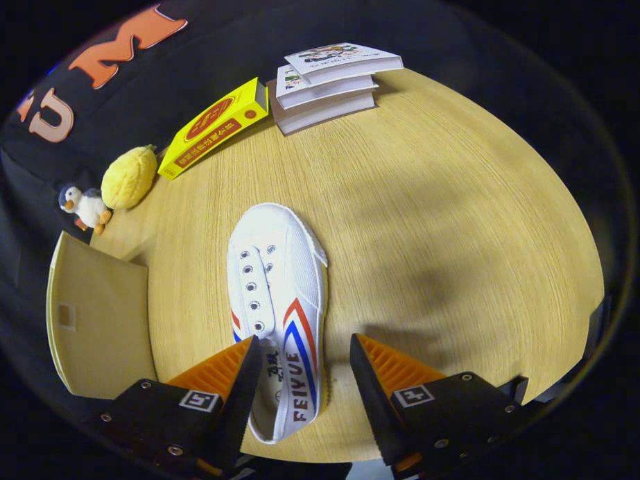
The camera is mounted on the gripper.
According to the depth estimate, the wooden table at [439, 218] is 19.5 cm from the camera.
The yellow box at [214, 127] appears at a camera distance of 31.8 cm.
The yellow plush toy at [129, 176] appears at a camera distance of 35.5 cm.
